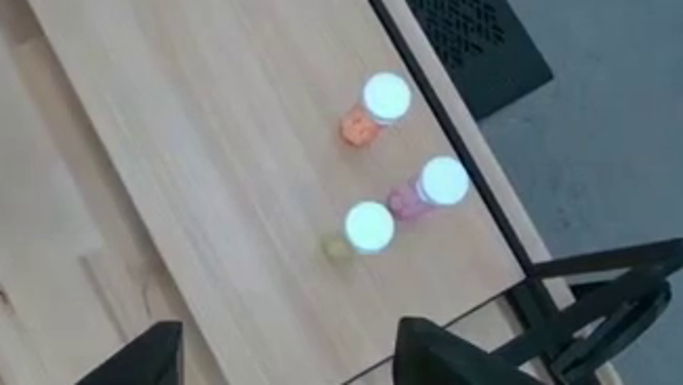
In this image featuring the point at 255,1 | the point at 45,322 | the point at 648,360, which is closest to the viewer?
the point at 45,322

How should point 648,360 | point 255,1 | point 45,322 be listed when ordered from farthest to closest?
point 648,360 > point 255,1 > point 45,322

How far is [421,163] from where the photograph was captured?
45.1cm

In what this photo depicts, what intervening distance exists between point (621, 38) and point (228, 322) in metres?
1.459

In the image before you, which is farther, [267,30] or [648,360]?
[648,360]

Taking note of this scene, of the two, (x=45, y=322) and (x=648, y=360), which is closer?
(x=45, y=322)

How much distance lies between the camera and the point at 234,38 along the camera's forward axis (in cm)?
43.3

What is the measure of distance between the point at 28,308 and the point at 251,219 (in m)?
0.156

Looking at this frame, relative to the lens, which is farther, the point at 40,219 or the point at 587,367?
the point at 587,367

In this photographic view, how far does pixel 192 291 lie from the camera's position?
1.289ft

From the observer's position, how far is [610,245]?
1.511 m

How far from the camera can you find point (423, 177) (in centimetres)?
39.9

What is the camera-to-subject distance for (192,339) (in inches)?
17.01

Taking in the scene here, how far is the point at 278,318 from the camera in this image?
0.404 m

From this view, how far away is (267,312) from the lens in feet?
1.323

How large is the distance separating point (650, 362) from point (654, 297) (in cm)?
112.1

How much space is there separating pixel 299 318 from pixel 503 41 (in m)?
0.564

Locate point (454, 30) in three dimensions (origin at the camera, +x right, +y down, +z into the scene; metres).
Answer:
(0.128, -0.190, 0.851)

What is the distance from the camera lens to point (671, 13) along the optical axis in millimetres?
1680

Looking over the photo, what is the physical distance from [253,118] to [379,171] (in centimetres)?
8.6

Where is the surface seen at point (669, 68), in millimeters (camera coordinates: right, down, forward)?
(701, -266, 1645)

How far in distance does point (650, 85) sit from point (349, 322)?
140.5cm

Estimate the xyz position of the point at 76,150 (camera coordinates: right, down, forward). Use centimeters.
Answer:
(-17.8, -2.9, 43.5)
